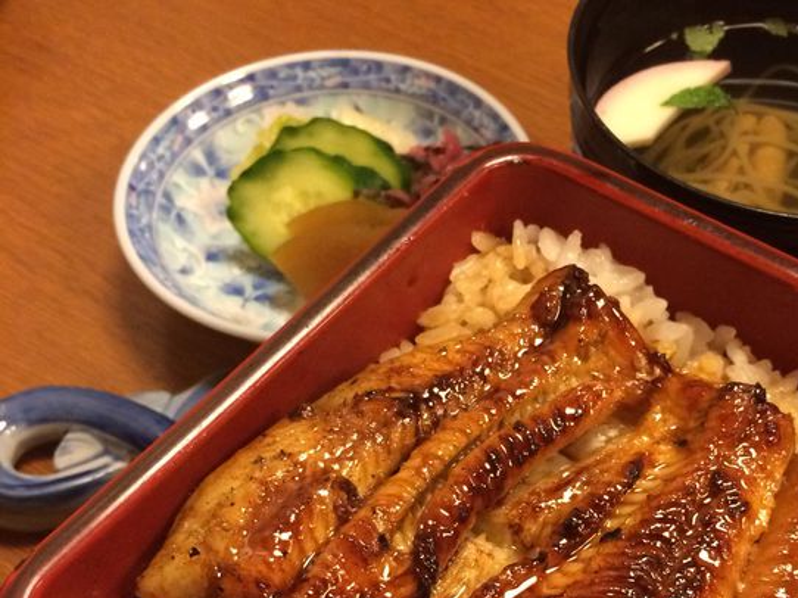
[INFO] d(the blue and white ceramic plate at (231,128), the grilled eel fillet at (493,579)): 21.9 cm
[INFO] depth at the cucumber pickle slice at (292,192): 49.4 cm
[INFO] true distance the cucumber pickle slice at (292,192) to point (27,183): 8.6 cm
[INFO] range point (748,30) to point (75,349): 20.4 cm
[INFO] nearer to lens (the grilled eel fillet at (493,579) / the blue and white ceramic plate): the grilled eel fillet
